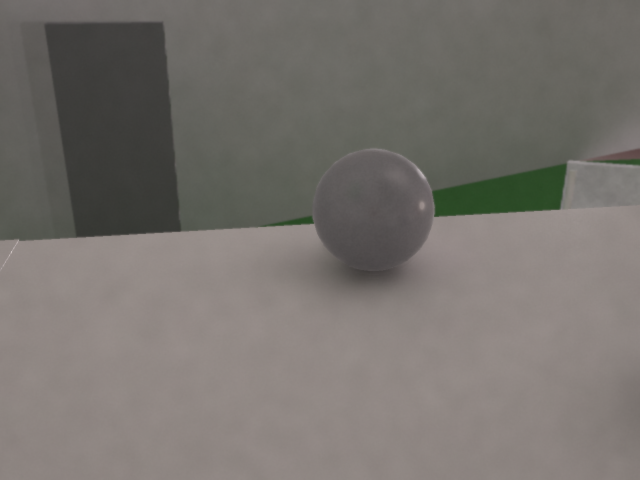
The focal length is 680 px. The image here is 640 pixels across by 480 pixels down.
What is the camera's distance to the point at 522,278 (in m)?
0.239

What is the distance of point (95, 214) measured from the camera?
3.084 meters

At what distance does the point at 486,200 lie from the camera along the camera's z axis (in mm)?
4540

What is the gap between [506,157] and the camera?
4.964 meters

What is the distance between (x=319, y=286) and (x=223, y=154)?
3.664 metres

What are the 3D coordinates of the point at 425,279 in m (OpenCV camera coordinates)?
(0.037, 0.014, 0.238)

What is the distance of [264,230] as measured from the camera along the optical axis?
27.8 cm

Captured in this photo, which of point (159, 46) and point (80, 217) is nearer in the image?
point (159, 46)

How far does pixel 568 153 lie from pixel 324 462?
5.539 m

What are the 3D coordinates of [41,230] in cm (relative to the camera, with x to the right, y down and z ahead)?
(-141.9, -4.8, 346.1)

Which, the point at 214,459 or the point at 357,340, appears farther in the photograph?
the point at 357,340

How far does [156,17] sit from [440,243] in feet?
11.199

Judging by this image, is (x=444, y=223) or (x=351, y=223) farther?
(x=444, y=223)

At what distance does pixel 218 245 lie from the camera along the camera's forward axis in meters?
0.264

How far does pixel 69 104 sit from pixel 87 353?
2926 millimetres

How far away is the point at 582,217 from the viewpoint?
0.293 m

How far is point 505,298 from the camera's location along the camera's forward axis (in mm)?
225
